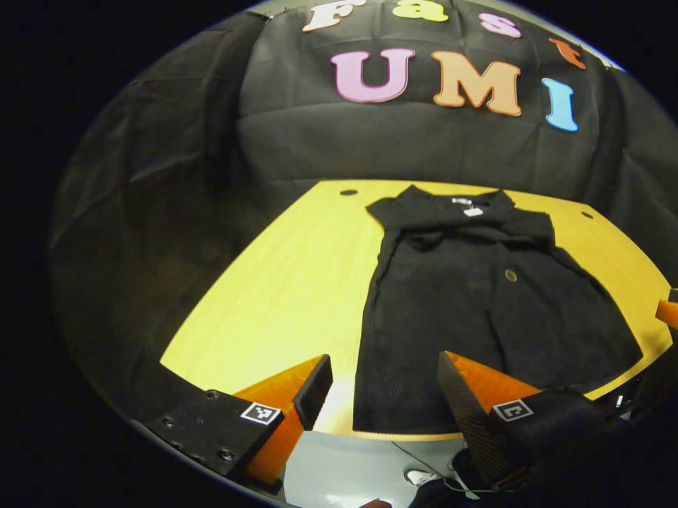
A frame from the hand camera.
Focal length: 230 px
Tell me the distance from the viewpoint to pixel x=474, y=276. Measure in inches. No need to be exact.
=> 10 inches
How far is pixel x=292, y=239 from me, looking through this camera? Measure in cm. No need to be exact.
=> 42 centimeters
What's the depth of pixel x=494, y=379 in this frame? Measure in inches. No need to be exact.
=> 3 inches
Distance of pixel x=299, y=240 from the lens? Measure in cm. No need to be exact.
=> 41 centimeters
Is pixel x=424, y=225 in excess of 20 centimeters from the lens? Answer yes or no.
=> yes
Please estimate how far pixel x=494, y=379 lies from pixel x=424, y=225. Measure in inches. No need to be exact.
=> 12 inches
